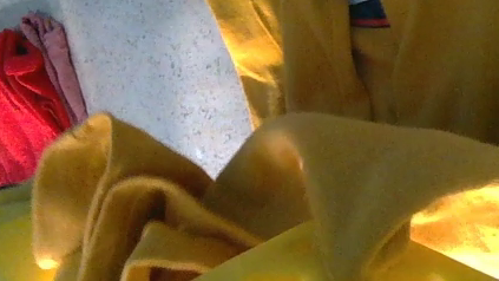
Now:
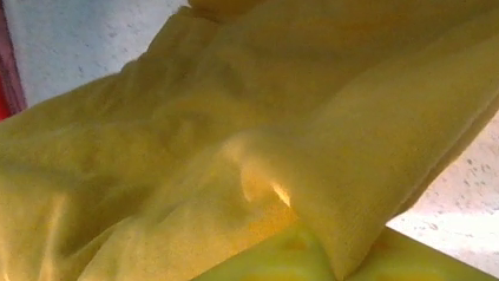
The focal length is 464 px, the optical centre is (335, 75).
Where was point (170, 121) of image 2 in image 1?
out of view
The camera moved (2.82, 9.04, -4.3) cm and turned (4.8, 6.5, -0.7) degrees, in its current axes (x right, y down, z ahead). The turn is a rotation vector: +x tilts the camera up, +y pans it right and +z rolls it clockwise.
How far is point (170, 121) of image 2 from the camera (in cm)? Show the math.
Same point in image 1: out of view, so can't triangulate
Depth by eye ≈ 23.3 cm
